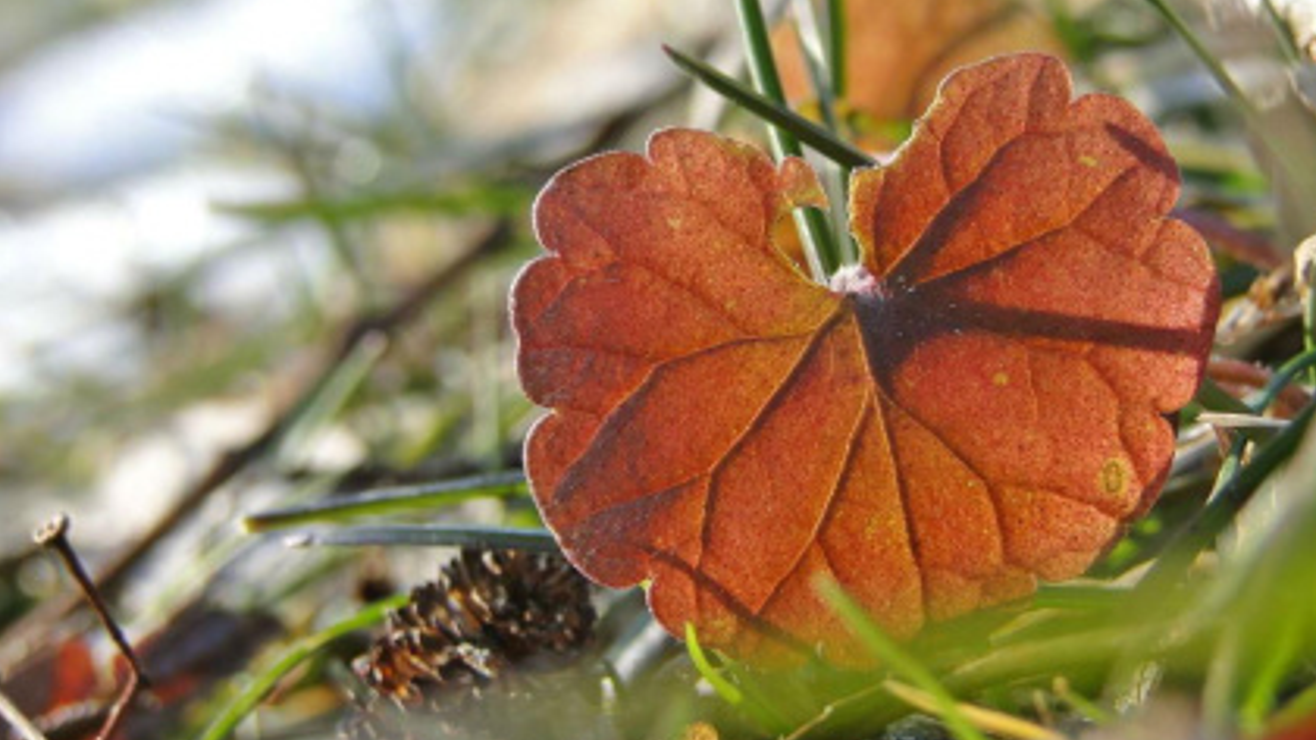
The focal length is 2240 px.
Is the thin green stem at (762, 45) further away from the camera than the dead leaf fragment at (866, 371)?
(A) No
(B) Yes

B

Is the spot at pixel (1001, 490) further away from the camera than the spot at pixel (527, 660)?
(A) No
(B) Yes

A

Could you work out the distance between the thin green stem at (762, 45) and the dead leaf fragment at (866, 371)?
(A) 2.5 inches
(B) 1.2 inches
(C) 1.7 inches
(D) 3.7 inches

B

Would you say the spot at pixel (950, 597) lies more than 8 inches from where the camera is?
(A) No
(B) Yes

A

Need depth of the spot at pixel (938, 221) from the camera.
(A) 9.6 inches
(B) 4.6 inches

B

